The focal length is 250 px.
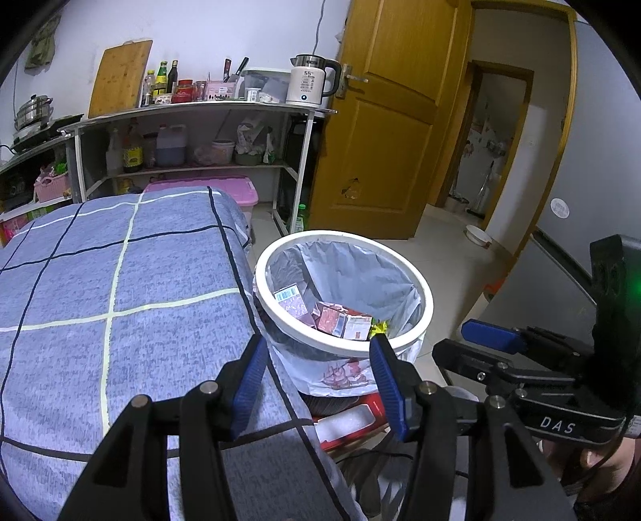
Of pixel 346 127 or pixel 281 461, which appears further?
pixel 346 127

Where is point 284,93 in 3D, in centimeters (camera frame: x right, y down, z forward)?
(-15.2, -84.8, 91.8)

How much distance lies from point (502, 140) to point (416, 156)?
2.616m

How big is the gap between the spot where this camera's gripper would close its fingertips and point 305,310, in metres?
0.169

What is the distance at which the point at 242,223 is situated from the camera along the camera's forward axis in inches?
22.45

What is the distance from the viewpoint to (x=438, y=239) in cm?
182.6

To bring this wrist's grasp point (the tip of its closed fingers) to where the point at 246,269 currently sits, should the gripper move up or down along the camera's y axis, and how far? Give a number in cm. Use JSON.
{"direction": "up", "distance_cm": 4.3}

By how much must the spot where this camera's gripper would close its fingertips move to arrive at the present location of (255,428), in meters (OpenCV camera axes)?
(-0.045, 0.079, 0.024)

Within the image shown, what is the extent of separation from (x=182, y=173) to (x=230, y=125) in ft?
1.216

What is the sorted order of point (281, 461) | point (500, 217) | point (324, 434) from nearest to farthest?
point (281, 461)
point (324, 434)
point (500, 217)

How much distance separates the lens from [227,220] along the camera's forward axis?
0.398m

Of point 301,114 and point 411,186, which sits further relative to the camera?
point 411,186

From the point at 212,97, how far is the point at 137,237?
40.94 inches

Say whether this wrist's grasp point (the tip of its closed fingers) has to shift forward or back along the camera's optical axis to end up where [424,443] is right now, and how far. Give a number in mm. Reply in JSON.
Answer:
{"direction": "back", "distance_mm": 79}

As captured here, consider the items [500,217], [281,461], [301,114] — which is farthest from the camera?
[500,217]

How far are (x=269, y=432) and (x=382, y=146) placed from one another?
135.1cm

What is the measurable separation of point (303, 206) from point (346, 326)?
971 mm

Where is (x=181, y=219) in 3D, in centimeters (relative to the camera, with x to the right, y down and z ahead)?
(-23.0, -9.6, 36.5)

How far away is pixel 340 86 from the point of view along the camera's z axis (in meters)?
0.889

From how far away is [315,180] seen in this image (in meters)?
1.177

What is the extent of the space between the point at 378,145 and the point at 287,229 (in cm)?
67.0

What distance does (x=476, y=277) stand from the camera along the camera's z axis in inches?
58.14

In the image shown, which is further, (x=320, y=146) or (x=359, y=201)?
(x=359, y=201)

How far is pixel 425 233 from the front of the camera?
6.099ft

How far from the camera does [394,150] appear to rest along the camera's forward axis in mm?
1198

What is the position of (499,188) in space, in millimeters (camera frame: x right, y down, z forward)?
(1792, -854, 1821)

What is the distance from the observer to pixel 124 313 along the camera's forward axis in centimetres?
20.2
